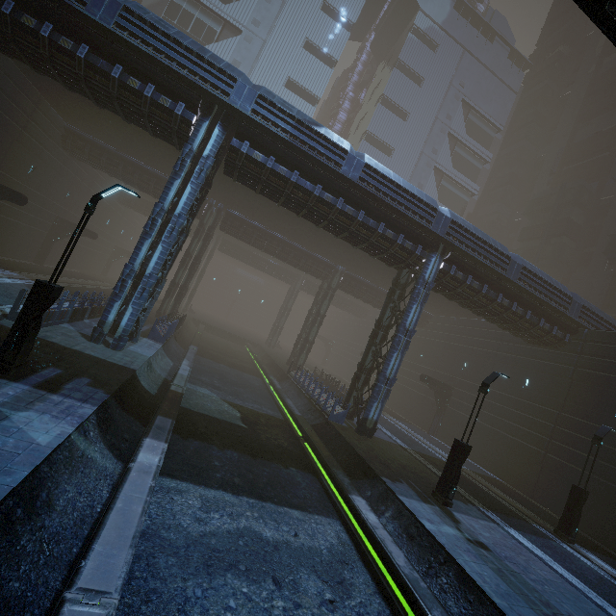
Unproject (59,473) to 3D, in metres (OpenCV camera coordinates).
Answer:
(-4.87, 3.23, 6.03)

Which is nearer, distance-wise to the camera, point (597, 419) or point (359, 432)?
point (359, 432)

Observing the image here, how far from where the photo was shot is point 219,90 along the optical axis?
45.3 feet

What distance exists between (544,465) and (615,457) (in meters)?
3.87

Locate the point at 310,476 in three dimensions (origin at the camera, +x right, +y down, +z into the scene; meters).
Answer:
(0.09, 6.62, 12.08)

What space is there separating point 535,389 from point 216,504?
2402cm

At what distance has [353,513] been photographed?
998 centimetres

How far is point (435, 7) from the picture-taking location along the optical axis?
1815 inches

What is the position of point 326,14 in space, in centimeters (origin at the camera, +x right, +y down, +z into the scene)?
(252, -3940, 4141)

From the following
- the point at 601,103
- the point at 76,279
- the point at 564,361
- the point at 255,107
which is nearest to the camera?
the point at 255,107

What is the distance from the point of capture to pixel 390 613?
6.99 meters

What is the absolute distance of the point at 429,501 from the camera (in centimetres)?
1168

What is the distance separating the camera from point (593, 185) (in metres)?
41.5

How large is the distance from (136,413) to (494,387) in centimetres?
2627

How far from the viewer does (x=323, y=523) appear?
9.38m

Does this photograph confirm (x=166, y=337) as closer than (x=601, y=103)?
Yes

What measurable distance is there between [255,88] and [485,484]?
25.0m

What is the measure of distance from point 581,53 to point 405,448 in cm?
7529

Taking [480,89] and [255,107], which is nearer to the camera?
[255,107]

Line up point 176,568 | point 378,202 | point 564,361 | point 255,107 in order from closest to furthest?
1. point 176,568
2. point 255,107
3. point 378,202
4. point 564,361

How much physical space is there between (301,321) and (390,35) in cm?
5759

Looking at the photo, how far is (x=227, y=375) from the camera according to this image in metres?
22.6

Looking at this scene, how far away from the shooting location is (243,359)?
32.9m
